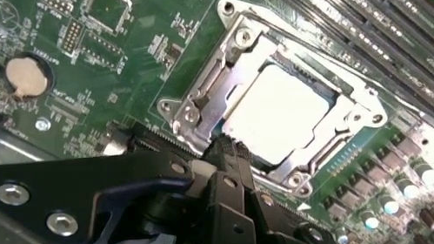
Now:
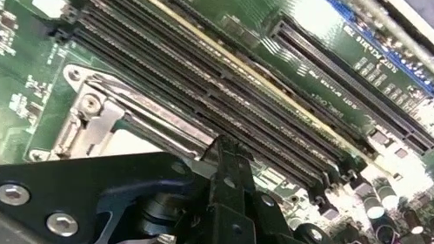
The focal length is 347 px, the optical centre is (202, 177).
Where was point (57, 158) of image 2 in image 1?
[192, 105]
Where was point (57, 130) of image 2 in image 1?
[193, 74]
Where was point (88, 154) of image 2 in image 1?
[228, 97]
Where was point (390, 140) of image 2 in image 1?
out of view
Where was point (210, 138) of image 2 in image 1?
[355, 74]
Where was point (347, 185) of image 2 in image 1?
out of view
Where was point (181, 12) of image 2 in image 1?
out of view
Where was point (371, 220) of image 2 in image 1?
out of view
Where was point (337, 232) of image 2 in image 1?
out of view
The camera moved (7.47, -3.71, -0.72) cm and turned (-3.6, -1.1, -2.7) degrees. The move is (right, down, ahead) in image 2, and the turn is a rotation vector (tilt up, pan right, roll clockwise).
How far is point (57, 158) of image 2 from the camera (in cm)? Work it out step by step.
Match in image 1: (192, 105)
Lens distortion: small
Without the rotation = (192, 105) rotated by (3.6, 1.1, 2.7) degrees = (203, 82)
Disparity in x = 203 − 57 = 146 px
Pixels from centre = 203 − 202 = 1 px
Depth = (focal length × move right − pixels from centre × move ahead) / disparity = (347 × 7.47 − 1 × (-0.72)) / 146 = (2592.09 − (-0.72)) / 146 = 2592.81 / 146 = 17.8 cm
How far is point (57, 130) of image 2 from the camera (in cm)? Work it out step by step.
Match in image 1: (193, 74)
Lens distortion: small
Without the rotation = (193, 74) rotated by (3.6, 1.1, 2.7) degrees = (205, 50)
Disparity in x = 205 − 57 = 148 px
Pixels from centre = 205 − 202 = 3 px
Depth = (focal length × move right − pixels from centre × move ahead) / disparity = (347 × 7.47 − 3 × (-0.72)) / 148 = (2592.09 − (-2.16)) / 148 = 2594.25 / 148 = 17.5 cm
